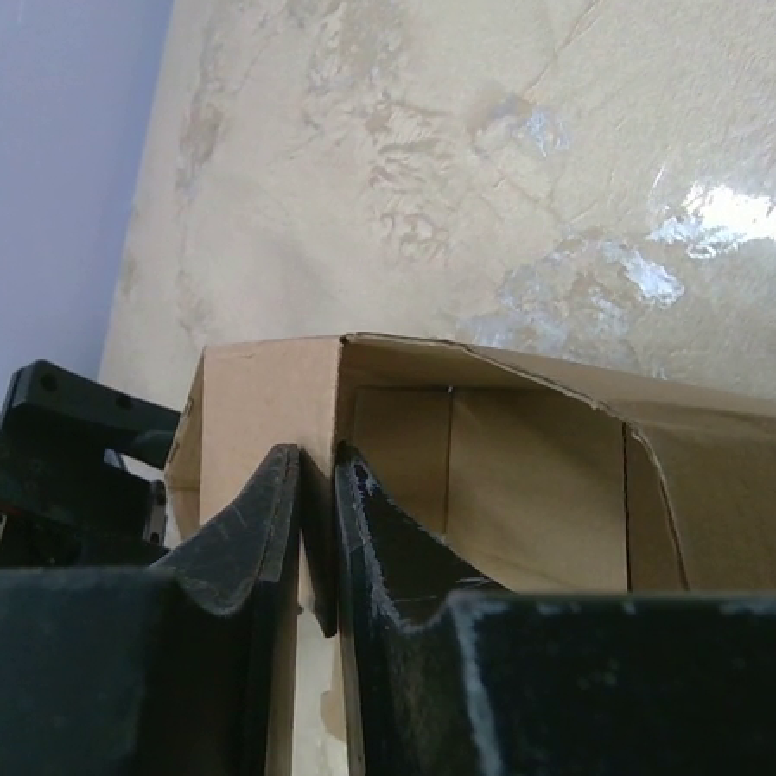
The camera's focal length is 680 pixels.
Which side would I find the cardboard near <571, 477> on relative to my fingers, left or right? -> right
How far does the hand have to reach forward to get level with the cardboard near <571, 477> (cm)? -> 3.2 cm
